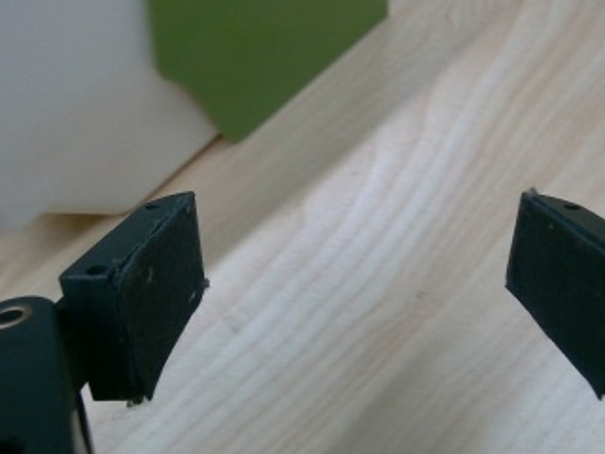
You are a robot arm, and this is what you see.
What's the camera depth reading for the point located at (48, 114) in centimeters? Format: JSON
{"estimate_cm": 16.1}

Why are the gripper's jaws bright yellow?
The gripper's jaws aren't yellow; they're black or very dark.

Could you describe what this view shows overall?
A pale surface fills most of the view, with the two dark jaws of a gripper reaching in from the left and right. At the upper left there is a whitish object with a green piece beside it. Nothing is held between the jaws.

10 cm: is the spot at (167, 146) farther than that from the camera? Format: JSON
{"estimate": true}

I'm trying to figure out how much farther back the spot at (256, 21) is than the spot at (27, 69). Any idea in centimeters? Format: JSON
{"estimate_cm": 4.5}

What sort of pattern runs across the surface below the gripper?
Wavy wood-grain lines

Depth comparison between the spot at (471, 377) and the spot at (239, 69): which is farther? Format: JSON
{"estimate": "spot at (239, 69)"}

